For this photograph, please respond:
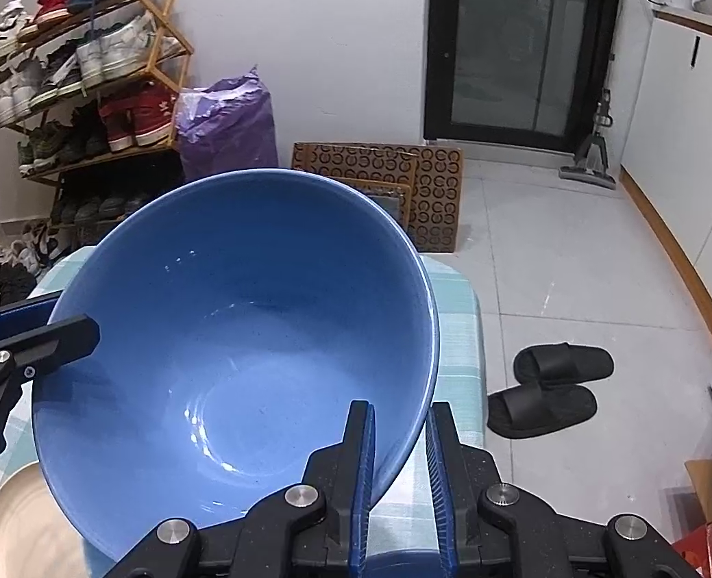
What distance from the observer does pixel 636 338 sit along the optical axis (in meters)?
0.977

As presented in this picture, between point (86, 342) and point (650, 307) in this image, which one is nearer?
point (86, 342)

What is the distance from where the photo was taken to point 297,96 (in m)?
1.107

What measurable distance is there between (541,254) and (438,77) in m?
0.890

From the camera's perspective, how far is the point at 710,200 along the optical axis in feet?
3.129

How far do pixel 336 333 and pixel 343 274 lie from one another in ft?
0.093

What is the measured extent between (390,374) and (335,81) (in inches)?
43.09

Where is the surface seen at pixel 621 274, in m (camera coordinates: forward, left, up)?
(1.183, -0.866, 0.059)

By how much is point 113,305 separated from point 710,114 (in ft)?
5.031

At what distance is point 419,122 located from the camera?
1.120m

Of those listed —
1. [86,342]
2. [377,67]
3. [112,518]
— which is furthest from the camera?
[377,67]

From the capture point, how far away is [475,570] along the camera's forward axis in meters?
0.059

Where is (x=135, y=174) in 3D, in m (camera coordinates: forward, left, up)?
(1.184, 0.713, 0.372)

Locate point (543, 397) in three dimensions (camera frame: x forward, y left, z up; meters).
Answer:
(0.819, -0.399, -0.232)

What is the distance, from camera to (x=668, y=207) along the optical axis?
1.223 meters

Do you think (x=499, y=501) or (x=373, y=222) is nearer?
(x=499, y=501)

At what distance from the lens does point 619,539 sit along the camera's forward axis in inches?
2.15

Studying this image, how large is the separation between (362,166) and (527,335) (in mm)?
650

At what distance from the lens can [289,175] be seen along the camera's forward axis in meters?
0.181

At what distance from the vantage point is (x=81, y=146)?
1.001m

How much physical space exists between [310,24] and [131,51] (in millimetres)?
470

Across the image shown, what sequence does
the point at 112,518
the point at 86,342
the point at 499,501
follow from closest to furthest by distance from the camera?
the point at 499,501
the point at 112,518
the point at 86,342
